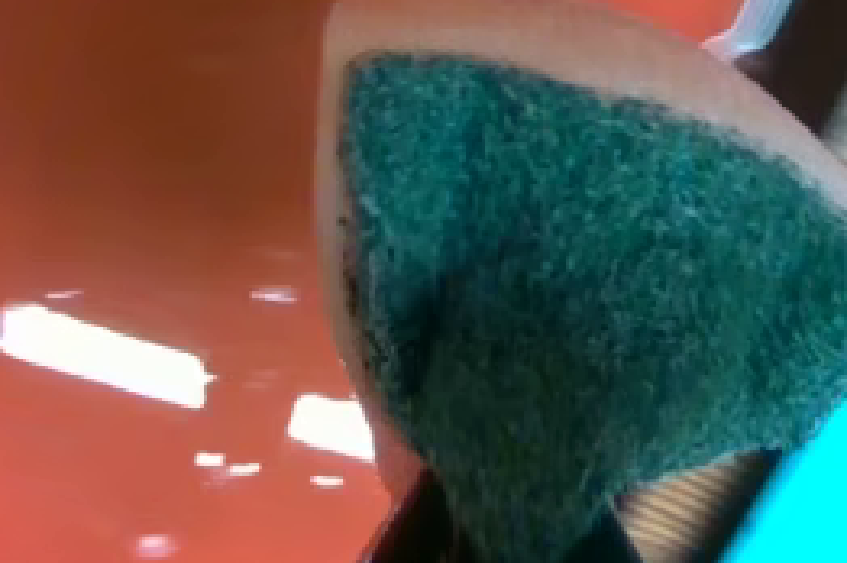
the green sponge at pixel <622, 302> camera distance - 8.1 cm
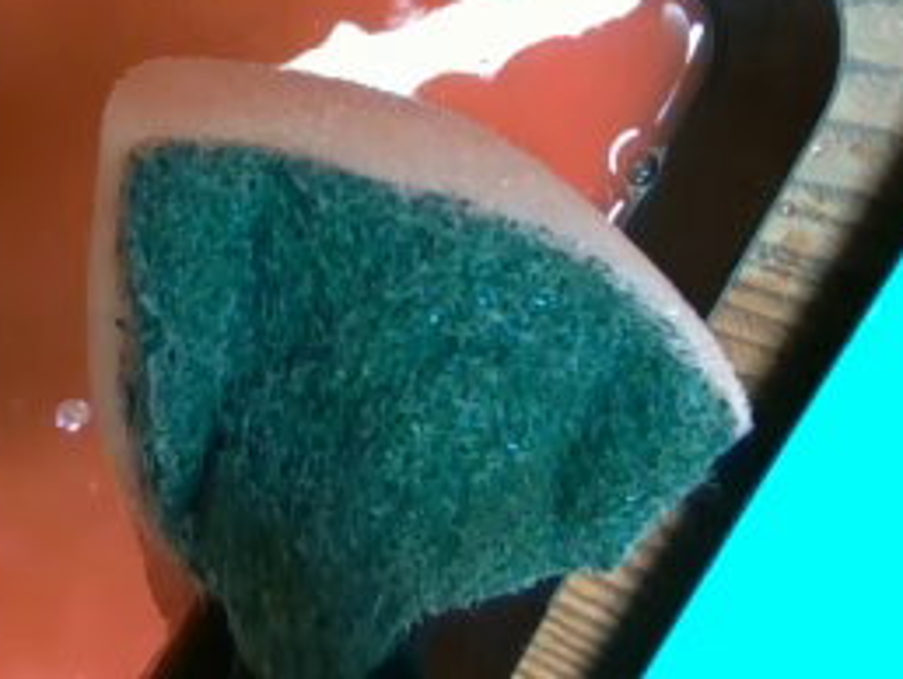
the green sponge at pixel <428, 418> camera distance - 8.1 cm
